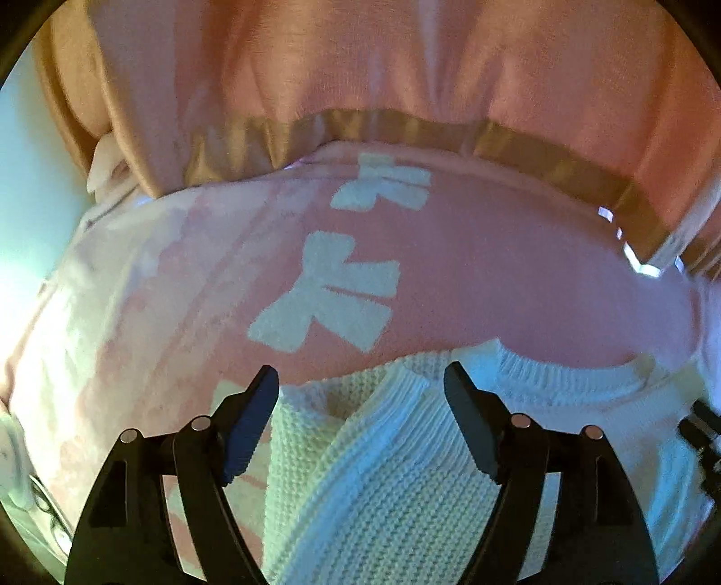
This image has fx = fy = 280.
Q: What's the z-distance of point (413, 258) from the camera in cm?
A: 20.9 cm
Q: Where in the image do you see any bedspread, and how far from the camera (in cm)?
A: (496, 279), 19.7 cm
